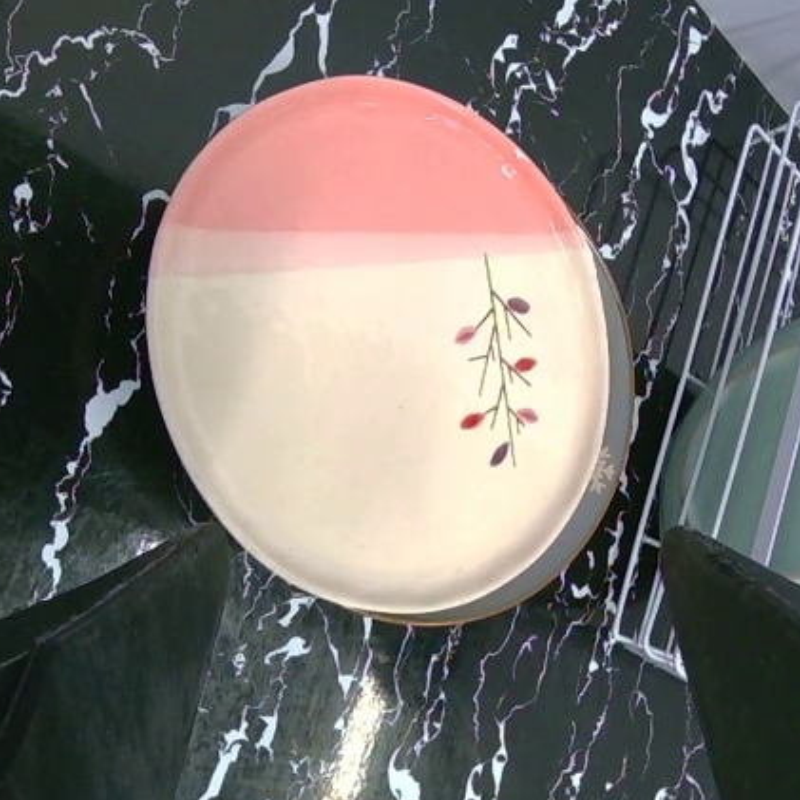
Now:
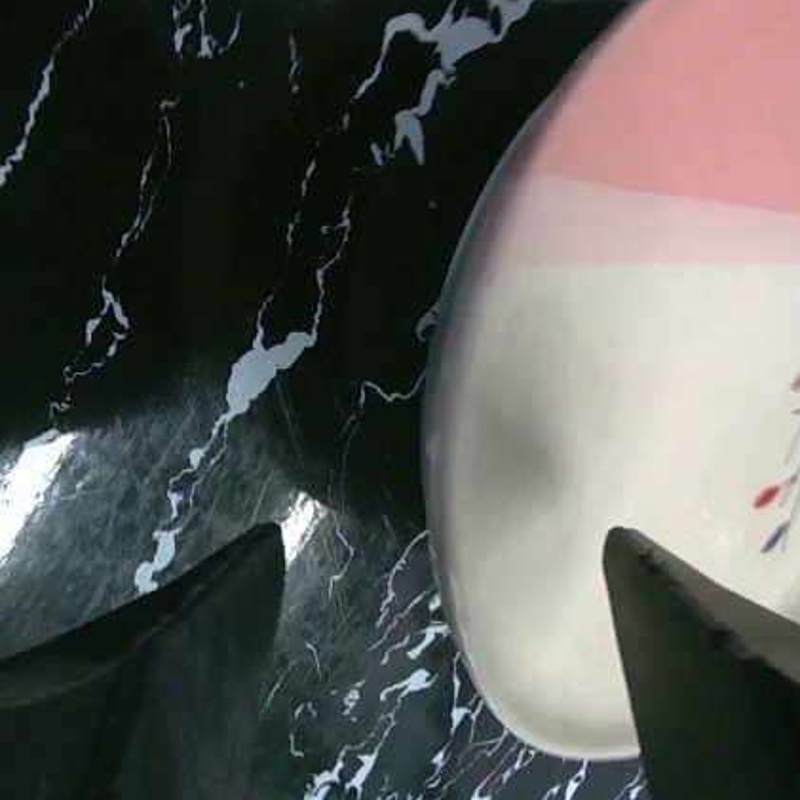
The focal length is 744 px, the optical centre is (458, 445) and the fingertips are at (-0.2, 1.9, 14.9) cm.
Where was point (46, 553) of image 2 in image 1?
out of view
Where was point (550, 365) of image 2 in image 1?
[228, 333]
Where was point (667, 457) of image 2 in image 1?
[354, 389]
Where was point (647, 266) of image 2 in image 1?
[284, 271]
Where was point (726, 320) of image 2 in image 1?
[369, 299]
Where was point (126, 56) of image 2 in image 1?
out of view
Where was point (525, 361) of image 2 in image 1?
[208, 332]
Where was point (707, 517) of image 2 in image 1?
[415, 435]
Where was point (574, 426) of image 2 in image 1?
[264, 371]
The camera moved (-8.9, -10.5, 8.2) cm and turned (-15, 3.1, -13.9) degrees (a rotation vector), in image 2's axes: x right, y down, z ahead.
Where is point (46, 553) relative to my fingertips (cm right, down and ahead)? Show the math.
In image 1: out of view, so can't triangulate
Depth by eye ≈ 17.3 cm
Right of the camera = (x − centre x) × depth / focal length = (46 − 458) × 17.3 / 744 = -9.6 cm
Down from the camera = (y − centre y) × depth / focal length = (553 − 445) × 17.3 / 744 = 2.5 cm
From the fingertips = (right, down, depth) − fingertips = (-9.6, 2.5, 17.3) − (-0.2, 1.9, 14.9) = (-9.4, 0.6, 2.4) cm
Would closing now pinch that exact spot? no
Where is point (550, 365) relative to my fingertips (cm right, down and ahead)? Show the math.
In image 1: (228, 333)
Lens distortion: small
Without the rotation = (228, 333) rotated by (15, -3.1, 13.9) degrees = (223, 53)
Shift in x = 223 − 550 = -327 px
Pixels from centre = 223 − 458 = -235 px
Depth = (focal length × move right − pixels from centre × move ahead) / shift = (744 × (-8.9) − (-235) × 8.2) / (-327) = (-6621.6 − (-1927)) / (-327) = -4694.6 / (-327) = 14.4 cm
Right of the camera = (x − centre x) × depth / focal length = (550 − 458) × 14.4 / 744 = 1.8 cm
Down from the camera = (y − centre y) × depth / focal length = (365 − 445) × 14.4 / 744 = -1.5 cm
From the fingertips = (right, down, depth) − fingertips = (1.8, -1.5, 14.4) − (-0.2, 1.9, 14.9) = (2.0, -3.4, -0.5) cm
Would closing now pinch that exact spot? no
